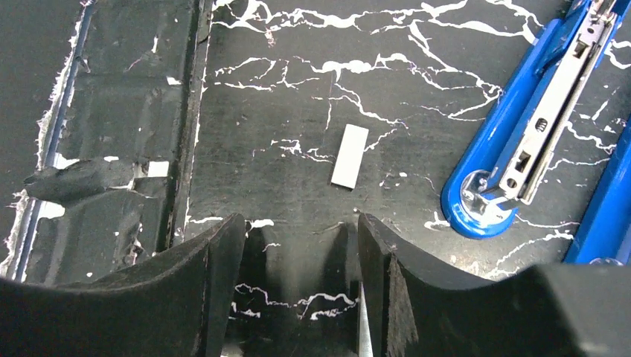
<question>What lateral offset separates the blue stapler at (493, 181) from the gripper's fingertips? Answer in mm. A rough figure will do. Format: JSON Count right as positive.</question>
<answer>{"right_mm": 91}</answer>
